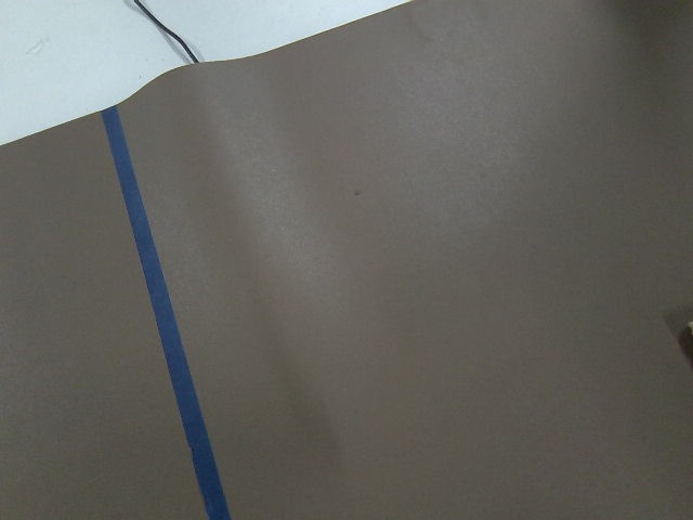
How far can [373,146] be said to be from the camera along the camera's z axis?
0.970ft

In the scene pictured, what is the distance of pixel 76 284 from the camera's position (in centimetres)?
27.5

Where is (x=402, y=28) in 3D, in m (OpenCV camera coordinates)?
(0.036, -0.151, 0.324)

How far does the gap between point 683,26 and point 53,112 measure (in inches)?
19.25

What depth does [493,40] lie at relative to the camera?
318 mm

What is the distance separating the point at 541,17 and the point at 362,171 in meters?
0.16

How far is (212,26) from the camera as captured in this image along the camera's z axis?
469mm

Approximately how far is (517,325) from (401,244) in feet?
0.24

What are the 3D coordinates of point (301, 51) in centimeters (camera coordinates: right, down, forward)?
(-2.9, -13.5, 32.3)

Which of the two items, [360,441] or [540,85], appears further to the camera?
[540,85]

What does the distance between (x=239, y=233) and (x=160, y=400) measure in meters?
0.10

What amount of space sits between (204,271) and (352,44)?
0.17 m

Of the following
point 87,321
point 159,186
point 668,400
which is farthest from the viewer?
point 159,186

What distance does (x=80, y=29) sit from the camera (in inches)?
18.76

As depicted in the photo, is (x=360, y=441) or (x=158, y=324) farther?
(x=158, y=324)

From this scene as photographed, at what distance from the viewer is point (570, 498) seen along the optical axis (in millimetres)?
226

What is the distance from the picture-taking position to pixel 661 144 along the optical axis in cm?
28.6

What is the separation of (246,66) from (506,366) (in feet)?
0.78

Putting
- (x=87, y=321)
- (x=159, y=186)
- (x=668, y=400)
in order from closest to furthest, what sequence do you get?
(x=668, y=400), (x=87, y=321), (x=159, y=186)

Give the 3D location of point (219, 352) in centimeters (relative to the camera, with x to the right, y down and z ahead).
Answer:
(-6.5, 4.6, 25.8)

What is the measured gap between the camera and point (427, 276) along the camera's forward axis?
0.874 feet

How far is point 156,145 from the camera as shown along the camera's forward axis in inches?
11.94

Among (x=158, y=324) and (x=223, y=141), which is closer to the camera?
(x=158, y=324)
